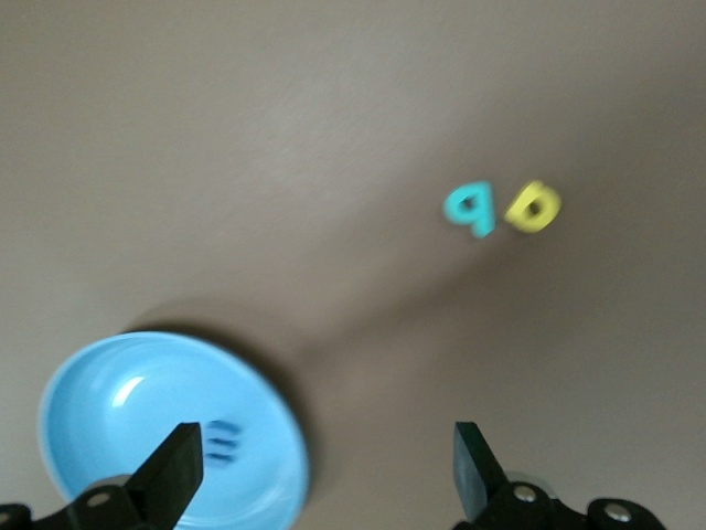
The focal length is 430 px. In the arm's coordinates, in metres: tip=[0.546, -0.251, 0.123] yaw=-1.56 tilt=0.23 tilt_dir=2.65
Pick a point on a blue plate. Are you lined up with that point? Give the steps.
Blue plate: at (110, 409)
Where the gripper would land: (362, 307)
Gap right in the picture ≈ -0.194 m
Gap up in the picture ≈ -0.085 m
Picture right, in the arm's axes = (cos(yaw), sin(yaw)) = (cos(-1.56), sin(-1.56)) = (0.011, -1.000)
Picture up, in the arm's axes = (-sin(yaw), cos(yaw)) = (1.000, 0.011)
Move = gap right * picture right + gap up * picture up = -0.194 * (0.011, -1.000) + (-0.085) * (1.000, 0.011) = (-0.087, 0.193) m
Target = tip + move = (0.546, -0.251) + (-0.087, 0.193) = (0.459, -0.058) m
Length of the move = sqrt((-0.087)^2 + 0.193^2) = 0.212 m
Lined up (within 0.02 m)? 0.212 >= 0.02, so no
